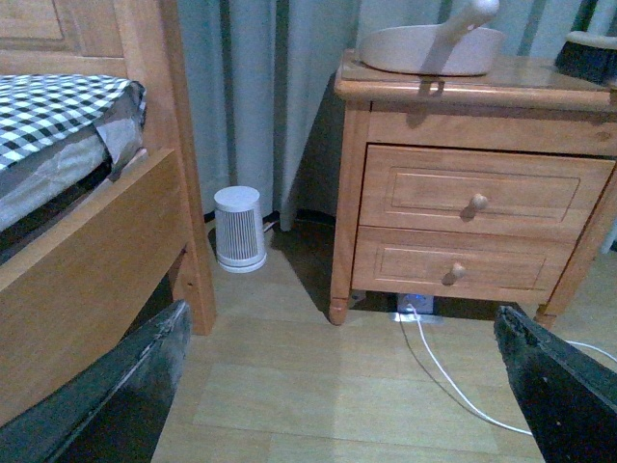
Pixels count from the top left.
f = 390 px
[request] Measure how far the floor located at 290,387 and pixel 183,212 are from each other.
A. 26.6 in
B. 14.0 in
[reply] B.
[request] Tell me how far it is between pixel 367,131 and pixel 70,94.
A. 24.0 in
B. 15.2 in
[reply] B.
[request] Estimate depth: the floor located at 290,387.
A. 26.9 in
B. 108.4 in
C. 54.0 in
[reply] A.
